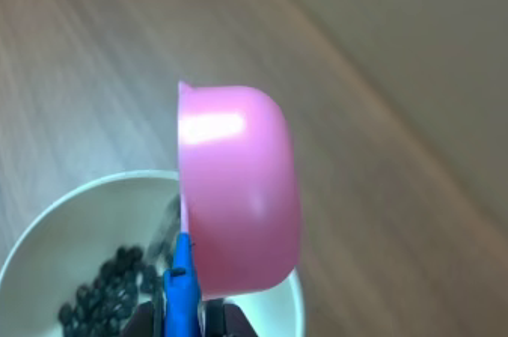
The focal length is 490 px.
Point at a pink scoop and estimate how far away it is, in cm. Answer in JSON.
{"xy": [235, 164], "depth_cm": 13.4}
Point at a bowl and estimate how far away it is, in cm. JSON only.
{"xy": [104, 217], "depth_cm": 32.0}
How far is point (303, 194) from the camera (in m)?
0.436
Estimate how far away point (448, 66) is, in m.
0.431
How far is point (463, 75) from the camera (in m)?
0.419
